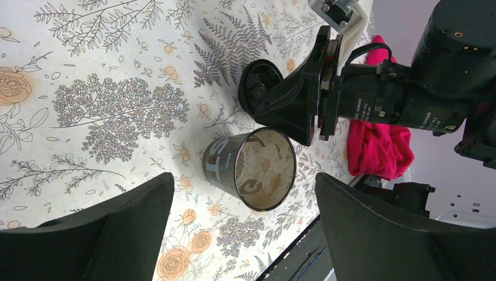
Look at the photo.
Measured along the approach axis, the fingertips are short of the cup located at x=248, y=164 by 109 mm.
